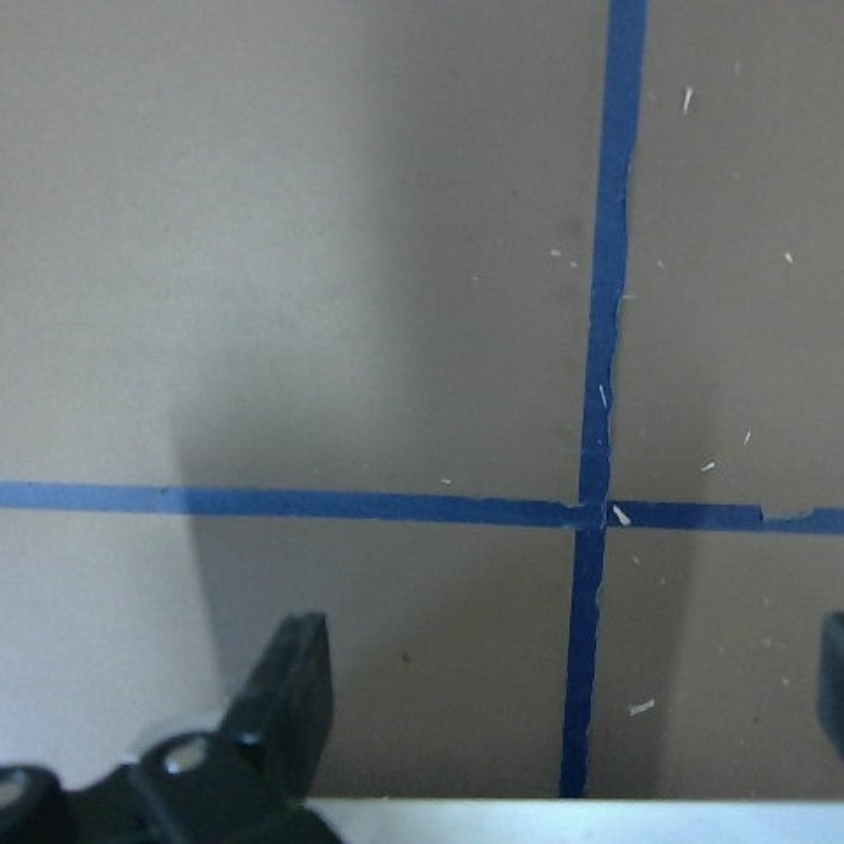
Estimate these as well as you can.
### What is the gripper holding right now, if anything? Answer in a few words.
Nothing, it's empty

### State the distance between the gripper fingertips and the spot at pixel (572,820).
Approx. 11.8 centimeters

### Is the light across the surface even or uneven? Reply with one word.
Uneven

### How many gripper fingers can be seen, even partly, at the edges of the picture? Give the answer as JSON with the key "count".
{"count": 2}

